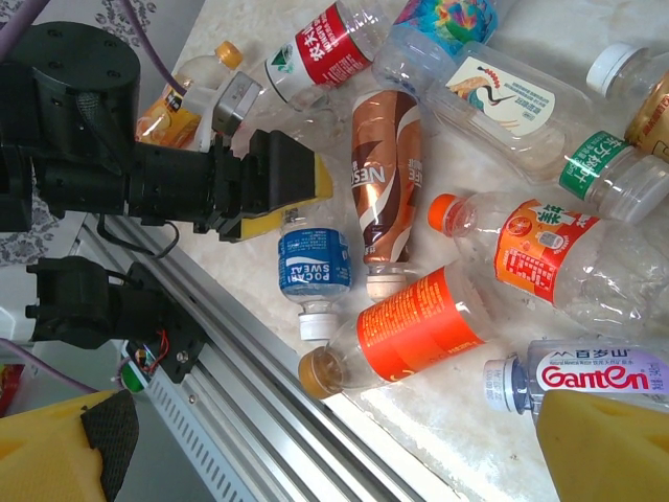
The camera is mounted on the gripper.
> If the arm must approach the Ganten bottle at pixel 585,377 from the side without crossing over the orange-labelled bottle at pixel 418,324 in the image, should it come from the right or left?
Right.
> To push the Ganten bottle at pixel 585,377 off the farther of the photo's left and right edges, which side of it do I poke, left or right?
Right.
